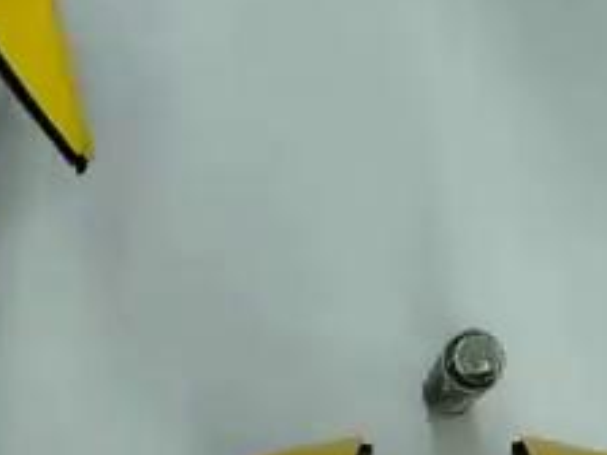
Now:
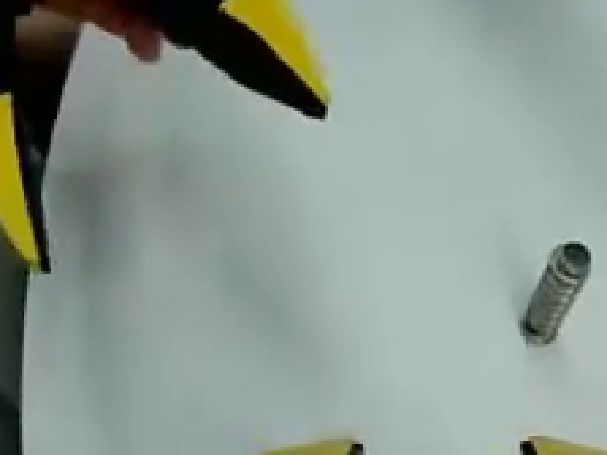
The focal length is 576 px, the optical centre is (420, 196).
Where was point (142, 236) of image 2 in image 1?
[20, 199]
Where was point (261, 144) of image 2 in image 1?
[165, 87]
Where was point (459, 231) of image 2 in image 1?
[376, 233]
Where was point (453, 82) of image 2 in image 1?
[421, 16]
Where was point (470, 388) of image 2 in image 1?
hidden
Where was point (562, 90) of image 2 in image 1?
[562, 41]
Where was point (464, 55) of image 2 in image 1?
out of view
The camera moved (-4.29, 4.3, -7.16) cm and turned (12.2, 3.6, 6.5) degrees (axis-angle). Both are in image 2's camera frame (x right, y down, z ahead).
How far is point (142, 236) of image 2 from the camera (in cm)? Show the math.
Match in image 1: (20, 199)
Lens distortion: too large to triangulate
Depth ≈ 25.5 cm
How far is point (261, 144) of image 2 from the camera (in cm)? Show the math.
Match in image 1: (165, 87)
Lens distortion: too large to triangulate
Depth ≈ 30.0 cm
